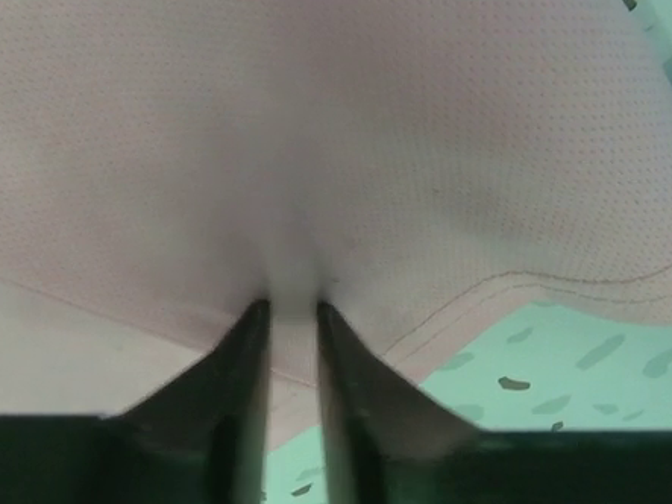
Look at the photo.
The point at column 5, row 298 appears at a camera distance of 13.1 centimeters.
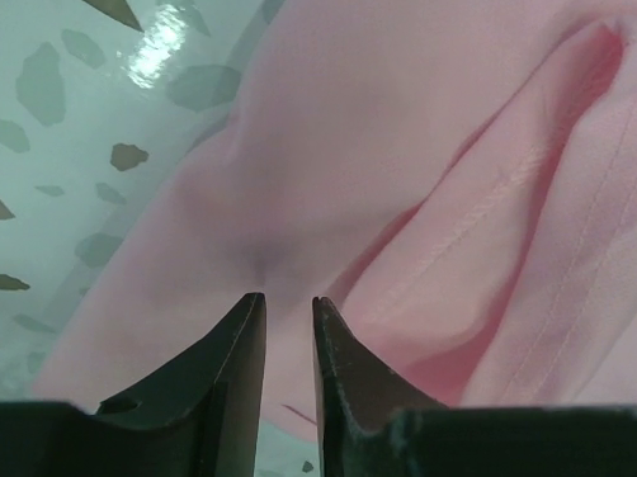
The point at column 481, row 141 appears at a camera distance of 13.6 centimeters.
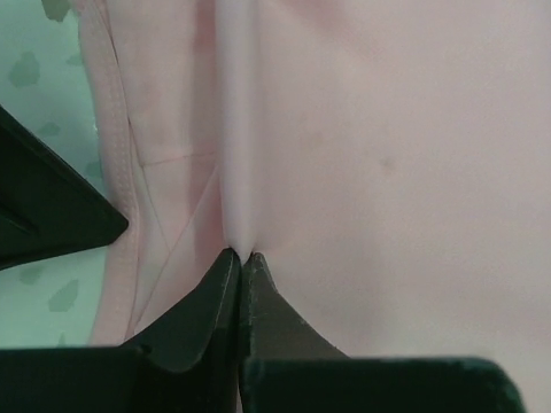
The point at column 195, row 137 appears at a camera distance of 18.8 centimeters.
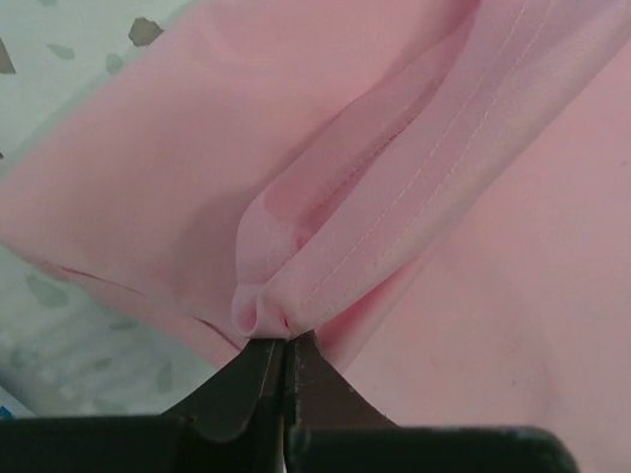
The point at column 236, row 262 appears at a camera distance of 17.1 centimeters.
